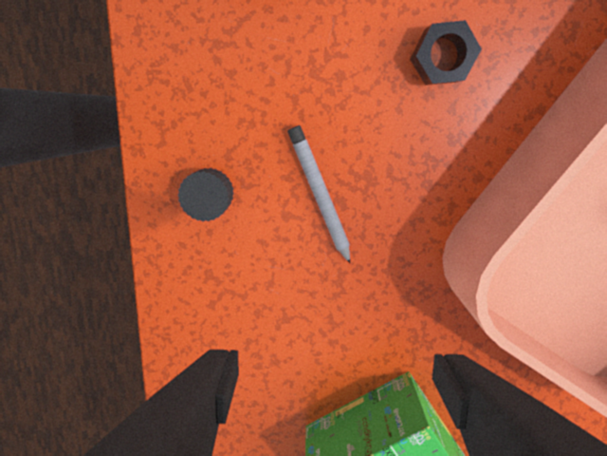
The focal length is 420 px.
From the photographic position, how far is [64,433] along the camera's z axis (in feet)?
4.49

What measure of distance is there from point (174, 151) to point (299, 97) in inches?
4.16

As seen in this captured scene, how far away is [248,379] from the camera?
0.38m

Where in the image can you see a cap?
[206,194]

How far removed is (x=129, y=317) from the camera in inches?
49.17

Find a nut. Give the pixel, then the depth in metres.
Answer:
(461, 44), 0.291 metres

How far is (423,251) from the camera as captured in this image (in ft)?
1.13

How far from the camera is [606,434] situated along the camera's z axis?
1.276 feet

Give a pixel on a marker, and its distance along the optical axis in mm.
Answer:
[320, 190], 323 mm

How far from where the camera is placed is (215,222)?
0.34 m

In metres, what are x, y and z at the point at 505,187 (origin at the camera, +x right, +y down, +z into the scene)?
(0.147, -0.029, 0.303)

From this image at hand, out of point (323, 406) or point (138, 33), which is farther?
point (323, 406)

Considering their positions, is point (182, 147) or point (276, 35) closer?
point (276, 35)

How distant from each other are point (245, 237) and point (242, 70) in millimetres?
130

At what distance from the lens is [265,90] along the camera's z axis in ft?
1.03

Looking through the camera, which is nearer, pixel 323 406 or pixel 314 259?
pixel 314 259

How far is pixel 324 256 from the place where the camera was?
0.35m

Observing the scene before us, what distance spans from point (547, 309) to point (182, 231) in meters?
0.31

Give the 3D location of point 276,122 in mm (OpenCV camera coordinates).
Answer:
(-21, -81, 320)

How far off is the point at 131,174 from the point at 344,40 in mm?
194
